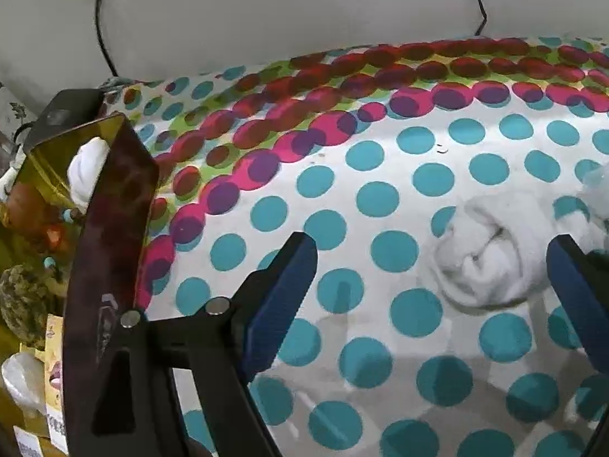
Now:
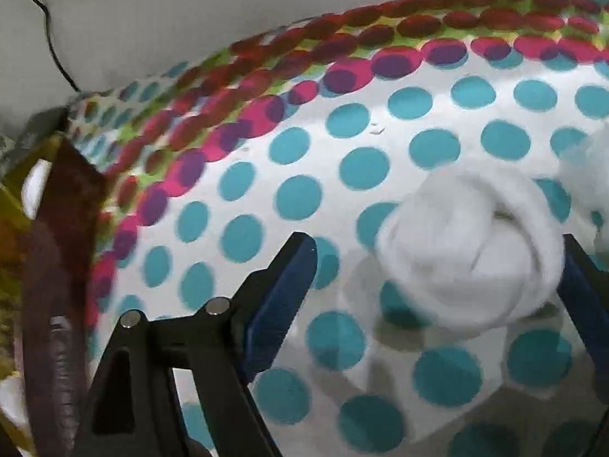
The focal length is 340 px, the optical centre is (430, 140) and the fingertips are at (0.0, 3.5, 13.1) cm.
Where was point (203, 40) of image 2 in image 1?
[258, 50]
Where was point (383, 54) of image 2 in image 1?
[440, 88]
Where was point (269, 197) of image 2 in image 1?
[349, 196]
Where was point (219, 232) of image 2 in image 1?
[300, 224]
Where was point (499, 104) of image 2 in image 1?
[537, 138]
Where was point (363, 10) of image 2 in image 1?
[416, 45]
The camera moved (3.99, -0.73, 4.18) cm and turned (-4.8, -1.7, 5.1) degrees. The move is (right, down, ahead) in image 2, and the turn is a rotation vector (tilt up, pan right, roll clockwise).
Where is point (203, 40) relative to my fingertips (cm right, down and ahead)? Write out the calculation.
Match in image 1: (258, 50)
Lens distortion: too large to triangulate
Depth ≈ 23.6 cm
Right of the camera ≈ -19.6 cm
Down from the camera ≈ -8.7 cm
From the fingertips = (right, down, depth) − fingertips = (-19.6, -8.7, 23.6) − (0.0, 3.5, 13.1) = (-19.6, -12.2, 10.5) cm
Between the fingers? no
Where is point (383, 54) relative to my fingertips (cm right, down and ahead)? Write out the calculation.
Match in image 1: (440, 88)
Lens distortion: small
Without the rotation = (440, 88) rotated by (4.8, 1.7, -5.1) degrees = (444, 57)
Disparity in x = 444 − 383 = 61 px
Pixels from centre = 444 − 430 = 14 px
Depth = (focal length × move right − pixels from centre × move ahead) ÷ disparity = (340 × 3.99 − 14 × 4.18) ÷ 61 = (1356.6 − 58.52) ÷ 61 = 1298.08 ÷ 61 = 21.3 cm
Right of the camera = (x − centre x) × depth ÷ focal length = (383 − 430) × 21.3 ÷ 340 = -2.9 cm
Down from the camera = (y − centre y) × depth ÷ focal length = (54 − 140) × 21.3 ÷ 340 = -5.4 cm
From the fingertips = (right, down, depth) − fingertips = (-2.9, -5.4, 21.3) − (0.0, 3.5, 13.1) = (-2.9, -8.9, 8.2) cm
Between the fingers? no
